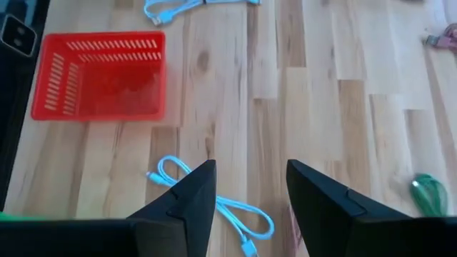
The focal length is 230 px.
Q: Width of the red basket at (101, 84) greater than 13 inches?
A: no
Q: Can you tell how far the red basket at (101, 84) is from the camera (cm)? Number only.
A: 33.3
